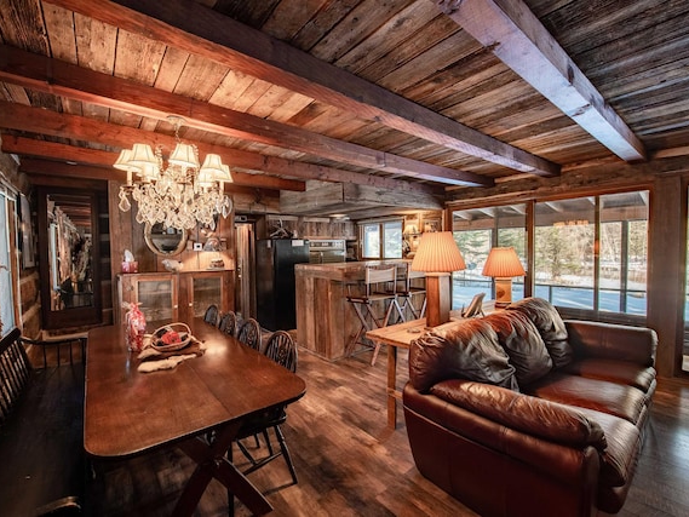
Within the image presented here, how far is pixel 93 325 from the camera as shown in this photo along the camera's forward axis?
4151mm

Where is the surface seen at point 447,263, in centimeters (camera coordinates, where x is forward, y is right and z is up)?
(255, 81, -4)

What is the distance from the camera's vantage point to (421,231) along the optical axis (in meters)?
6.25

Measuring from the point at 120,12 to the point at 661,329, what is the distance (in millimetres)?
5070

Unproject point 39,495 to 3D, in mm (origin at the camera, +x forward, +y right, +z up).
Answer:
(1256, -1227, -953)

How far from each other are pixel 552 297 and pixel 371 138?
376cm

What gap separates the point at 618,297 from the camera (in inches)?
173

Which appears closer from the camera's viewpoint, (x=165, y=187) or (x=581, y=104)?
(x=581, y=104)

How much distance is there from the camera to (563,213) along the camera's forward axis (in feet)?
15.5

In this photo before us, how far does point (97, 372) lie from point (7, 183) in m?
2.23

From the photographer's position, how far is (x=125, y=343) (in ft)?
7.95

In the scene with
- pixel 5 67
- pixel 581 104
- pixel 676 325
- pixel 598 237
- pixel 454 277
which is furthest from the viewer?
pixel 454 277

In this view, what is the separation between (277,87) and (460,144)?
1.50 metres

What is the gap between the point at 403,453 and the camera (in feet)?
7.41

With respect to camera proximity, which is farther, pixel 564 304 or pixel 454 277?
pixel 454 277

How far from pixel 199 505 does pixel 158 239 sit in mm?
3434

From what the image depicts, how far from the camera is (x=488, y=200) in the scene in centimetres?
491

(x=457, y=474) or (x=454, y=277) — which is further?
(x=454, y=277)

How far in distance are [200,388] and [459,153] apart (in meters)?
3.17

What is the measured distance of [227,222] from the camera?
484 cm

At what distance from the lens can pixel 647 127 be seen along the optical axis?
2775 millimetres

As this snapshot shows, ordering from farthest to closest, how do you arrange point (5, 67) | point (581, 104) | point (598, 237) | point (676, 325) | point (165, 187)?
point (598, 237)
point (676, 325)
point (165, 187)
point (581, 104)
point (5, 67)

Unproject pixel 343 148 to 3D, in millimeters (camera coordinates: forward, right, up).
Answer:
(2856, -14, 983)
